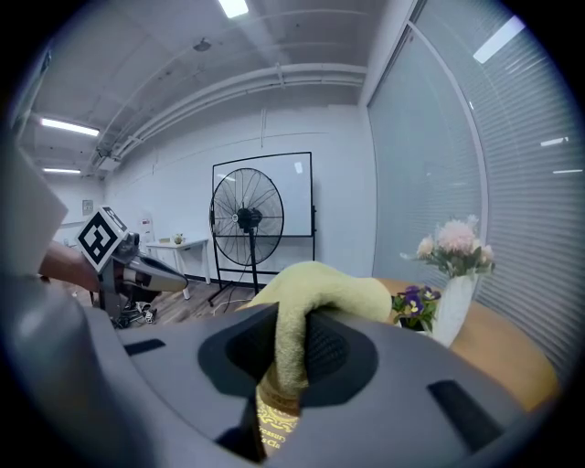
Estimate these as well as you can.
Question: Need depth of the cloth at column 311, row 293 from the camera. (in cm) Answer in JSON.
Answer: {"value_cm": 9}

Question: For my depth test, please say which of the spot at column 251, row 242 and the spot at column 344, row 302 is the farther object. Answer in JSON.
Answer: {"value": "spot at column 251, row 242"}

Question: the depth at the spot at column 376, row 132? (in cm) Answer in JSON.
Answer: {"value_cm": 119}

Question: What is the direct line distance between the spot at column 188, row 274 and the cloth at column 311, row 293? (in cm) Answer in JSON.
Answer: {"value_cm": 276}

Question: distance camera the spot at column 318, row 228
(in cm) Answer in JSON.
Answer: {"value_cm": 161}

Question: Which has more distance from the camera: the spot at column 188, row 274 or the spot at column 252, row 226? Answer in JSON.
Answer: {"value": "spot at column 188, row 274"}

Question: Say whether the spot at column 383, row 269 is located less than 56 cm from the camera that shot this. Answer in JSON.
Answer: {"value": false}

